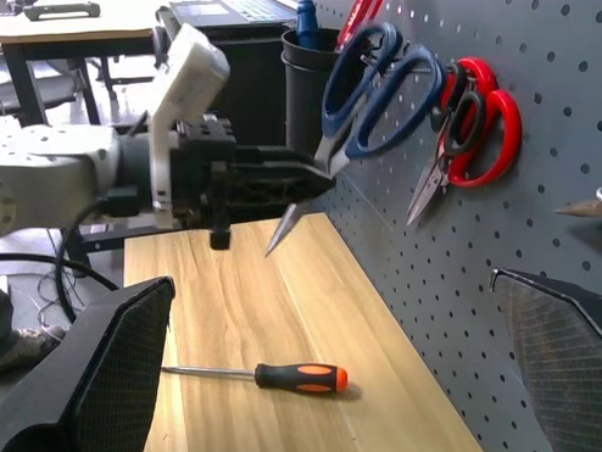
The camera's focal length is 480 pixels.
Question: What's the z-distance of the surface at (x=600, y=45) from the camera?
Answer: 24.4 cm

Question: Say which is nearer to the lens: the surface at (x=512, y=295) or the surface at (x=162, y=191).
Answer: The surface at (x=512, y=295)

Question: Estimate depth: the surface at (x=100, y=27).
Answer: 114.0 cm

Question: If you measured straight from the surface at (x=500, y=128) to the surface at (x=316, y=357) with a ruler, what would you get?
Answer: 27.0 cm

